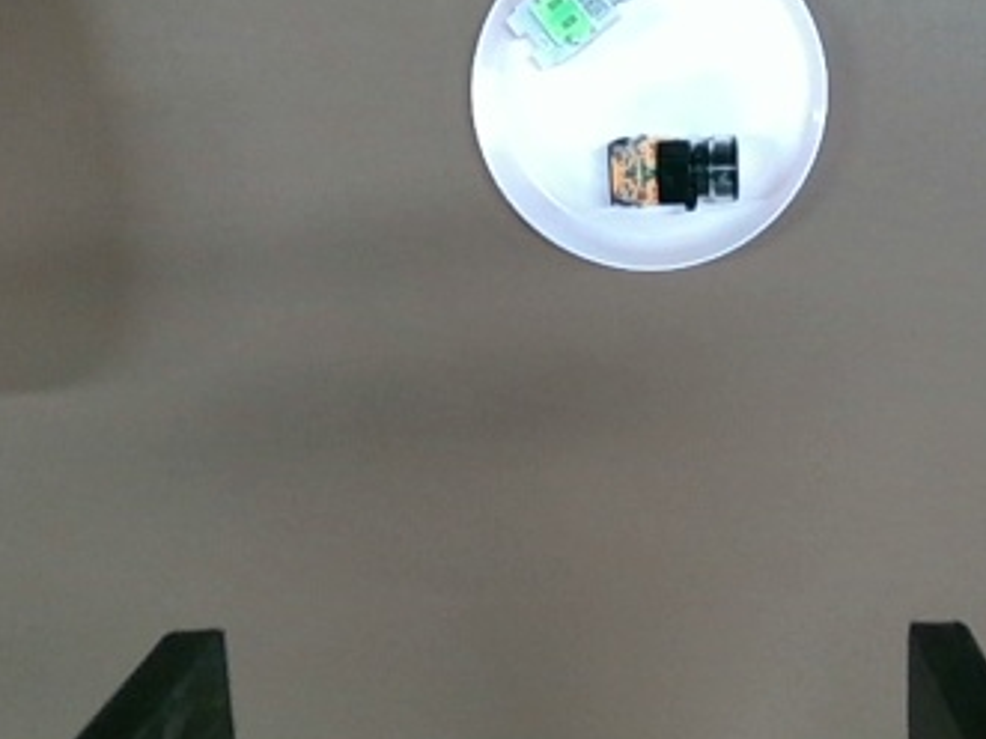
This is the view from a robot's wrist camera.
Q: Where does the orange switch sit, left or right, with respect to the gripper?
A: right
Q: How far ahead along the tool axis is the orange switch from the TCP, in cm? Leave out the unit.
A: 44
Q: vertical gripper-frame offset to the orange switch, in cm? Leave out the unit. Positive means up.
A: 4
